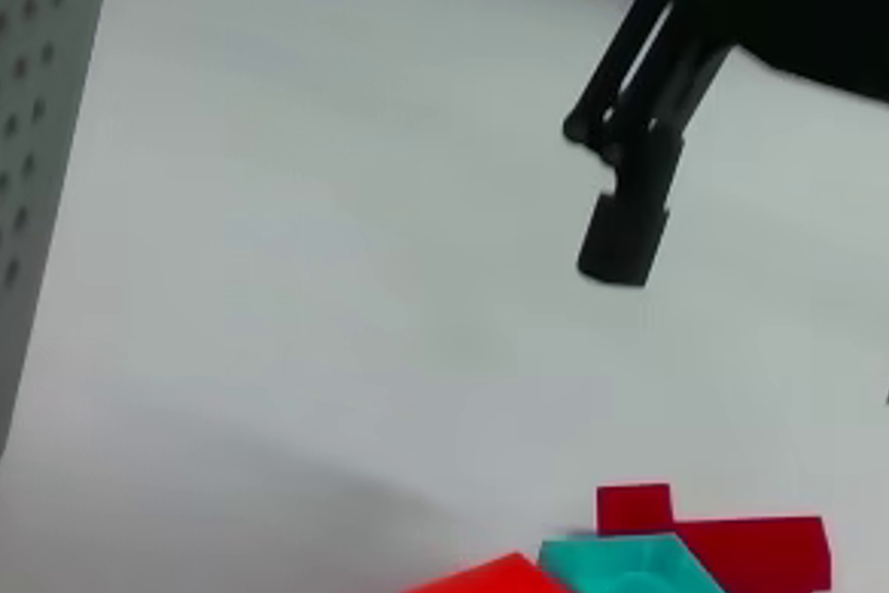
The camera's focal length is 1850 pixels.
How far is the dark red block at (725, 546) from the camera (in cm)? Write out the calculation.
Actual size ≈ 4.9 cm
Edge pixels: (597, 520), (833, 569)
Size in pixels = √((833 − 597)² + (569 − 520)²) = 241 px
Distance from the camera = focal length × actual size / size in pixels = 1850 × 4.9 / 241 = 37.6 cm
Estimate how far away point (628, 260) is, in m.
0.40
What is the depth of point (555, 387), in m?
0.45
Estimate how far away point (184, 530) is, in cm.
36.4
